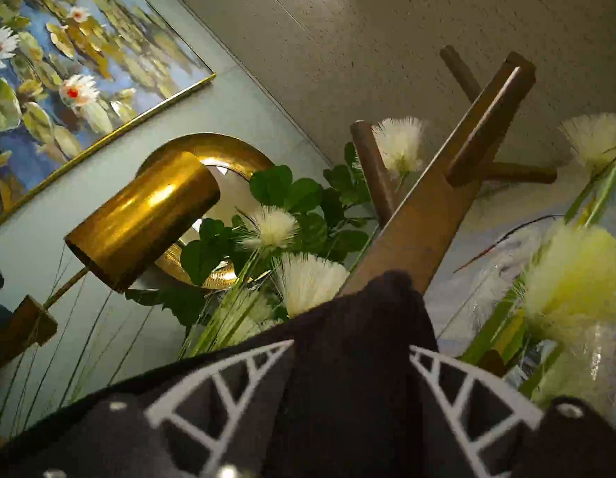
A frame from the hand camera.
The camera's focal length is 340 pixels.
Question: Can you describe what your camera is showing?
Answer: A tilted view shows a dark fabric item by the gripper fingers, a wooden post with pegs, pale fluffy flowers and green leaves, a gold-coloured lamp, and a water lily painting on the wall.

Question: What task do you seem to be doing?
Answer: Handling a dark cloth item at a wooden rack

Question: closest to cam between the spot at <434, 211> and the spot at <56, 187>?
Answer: spot at <434, 211>

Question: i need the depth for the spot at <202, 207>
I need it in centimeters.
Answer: 107.8

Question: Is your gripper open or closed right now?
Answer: It looks mostly open, with its two fingers apart and dark fabric between them.

